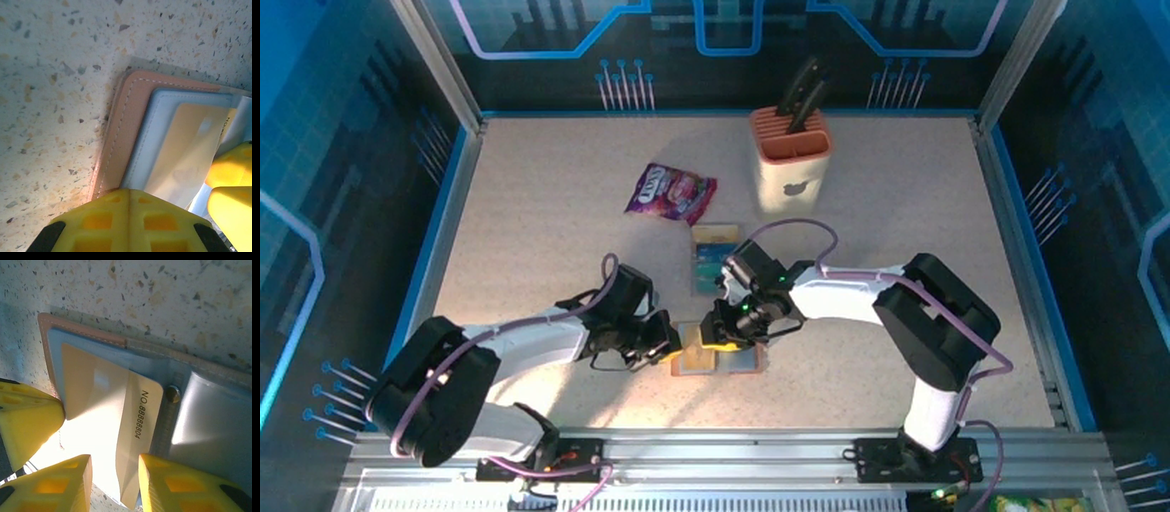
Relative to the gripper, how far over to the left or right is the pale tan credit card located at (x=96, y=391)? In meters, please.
0.009 m left

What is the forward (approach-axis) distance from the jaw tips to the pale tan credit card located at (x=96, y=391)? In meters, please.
0.018 m

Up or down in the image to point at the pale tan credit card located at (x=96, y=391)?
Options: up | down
up

